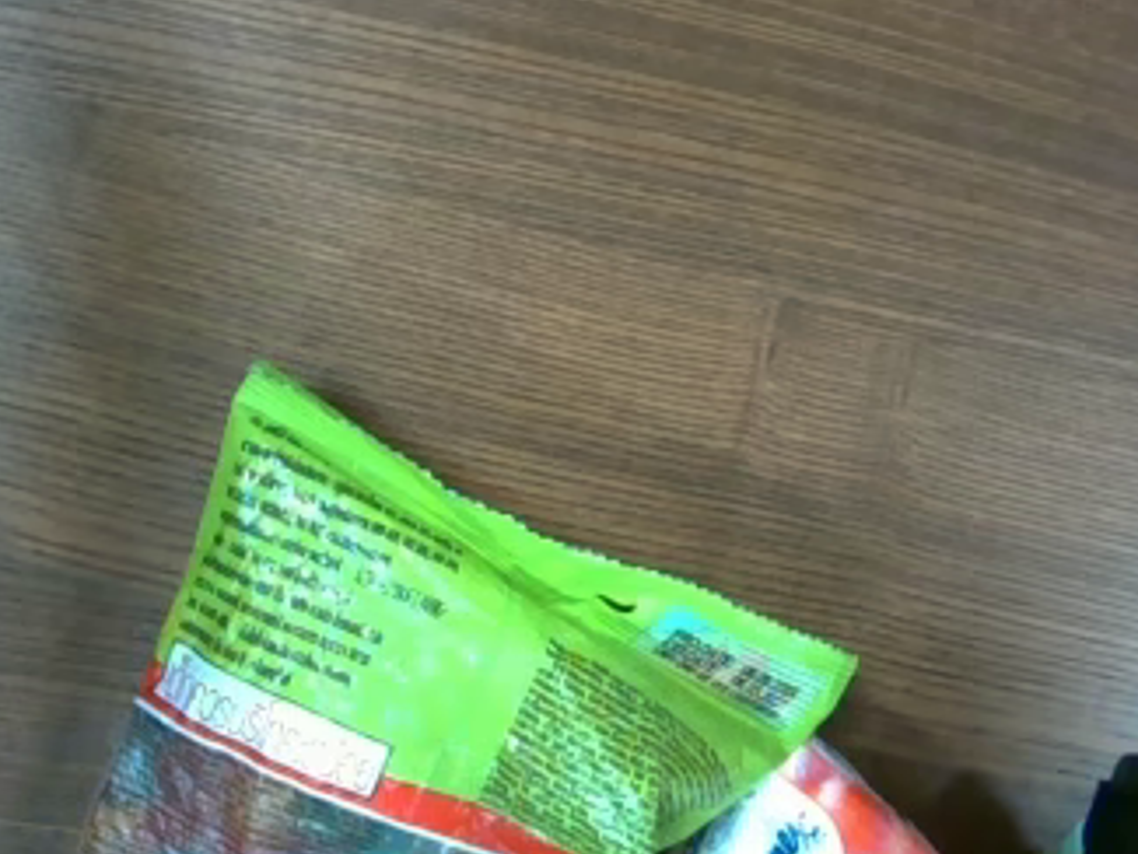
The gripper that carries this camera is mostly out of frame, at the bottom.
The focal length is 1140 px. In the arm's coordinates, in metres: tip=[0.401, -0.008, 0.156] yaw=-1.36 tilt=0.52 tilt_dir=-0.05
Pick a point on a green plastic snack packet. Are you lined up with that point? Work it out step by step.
Green plastic snack packet: at (460, 708)
Where the gripper would land: (424, 617)
Offset right in the image ≈ 0.007 m
Offset up in the image ≈ -0.018 m
Image right, in the arm's axes = (cos(yaw), sin(yaw)) = (cos(-1.36), sin(-1.36)) = (0.209, -0.978)
Image up, in the arm's axes = (-sin(yaw), cos(yaw)) = (0.978, 0.209)
Move = offset right × image right + offset up × image up = 0.007 × (0.209, -0.978) + (-0.018) × (0.978, 0.209) = (-0.016, -0.011) m
Target = tip + move = (0.401, -0.008) + (-0.016, -0.011) = (0.385, -0.019) m
Length of the move = √((-0.016)² + (-0.011)²) = 0.019 m
Lined up (within 0.02 m)? 0.019 < 0.02, so yes
